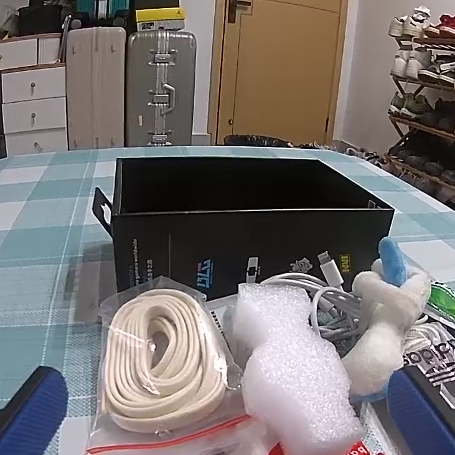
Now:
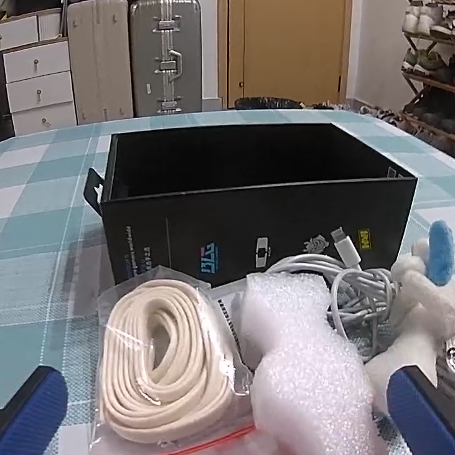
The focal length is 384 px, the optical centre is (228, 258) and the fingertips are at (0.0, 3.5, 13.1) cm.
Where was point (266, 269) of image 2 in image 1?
[255, 283]
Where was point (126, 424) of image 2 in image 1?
[126, 414]
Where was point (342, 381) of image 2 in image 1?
[322, 372]
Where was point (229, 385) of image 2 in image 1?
[223, 380]
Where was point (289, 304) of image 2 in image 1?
[275, 309]
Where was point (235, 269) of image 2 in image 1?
[228, 284]
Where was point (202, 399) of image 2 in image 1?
[198, 392]
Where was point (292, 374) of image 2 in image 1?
[279, 364]
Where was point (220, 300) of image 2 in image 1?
[213, 311]
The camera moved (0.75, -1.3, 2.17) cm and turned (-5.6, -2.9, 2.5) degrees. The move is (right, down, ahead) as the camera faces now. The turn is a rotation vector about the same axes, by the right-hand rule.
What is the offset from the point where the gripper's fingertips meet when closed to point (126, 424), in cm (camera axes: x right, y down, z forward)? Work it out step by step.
In image 1: (126, 414)
Lens distortion: large, but it mostly cancels out here
Corrected for the turn = (126, 414) rotated by (5.6, 2.9, -2.5) degrees = (155, 374)
Shift in y = 374 - 424 = -50 px
Pixels from centre = 374 - 258 = 116 px
Depth = (focal length * move down - pixels from centre * move ahead) / shift = (384 * (-1.3) - 116 * 2.17) / (-50) = (-499.2 - 251.72) / (-50) = -750.92 / (-50) = 15.0 cm
Right of the camera ≈ -4.4 cm
Down from the camera ≈ 7.2 cm
Offset = (right, down, depth) - fingertips = (-4.4, 7.2, 15.0) - (0.0, 3.5, 13.1) = (-4.4, 3.7, 1.9) cm
Is that point where the fingertips would close? no
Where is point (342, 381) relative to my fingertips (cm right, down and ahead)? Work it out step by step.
In image 1: (322, 372)
Lens distortion: large, but it mostly cancels out here
Corrected for the turn = (322, 372) rotated by (5.6, 2.9, -2.5) degrees = (344, 329)
Shift in y = 329 - 381 = -52 px
Pixels from centre = 329 - 258 = 71 px
Depth = (focal length * move down - pixels from centre * move ahead) / shift = (384 * (-1.3) - 71 * 2.17) / (-52) = (-499.2 - 154.07) / (-52) = -653.27 / (-52) = 12.6 cm
Right of the camera ≈ 4.0 cm
Down from the camera ≈ 4.4 cm
Offset = (right, down, depth) - fingertips = (4.0, 4.4, 12.6) - (0.0, 3.5, 13.1) = (4.0, 0.9, -0.5) cm
Is that point where the fingertips would close? maybe
